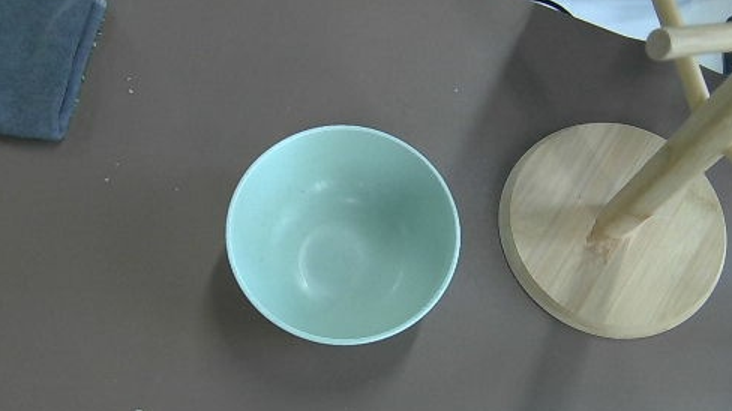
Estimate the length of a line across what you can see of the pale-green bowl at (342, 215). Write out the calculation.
Real span ≈ 13.3 cm
Edge pixels: (227, 235), (459, 235)
Apparent span = 459 - 227 = 232 px
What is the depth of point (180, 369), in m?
0.426
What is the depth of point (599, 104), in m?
0.494
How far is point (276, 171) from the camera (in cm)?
41.7
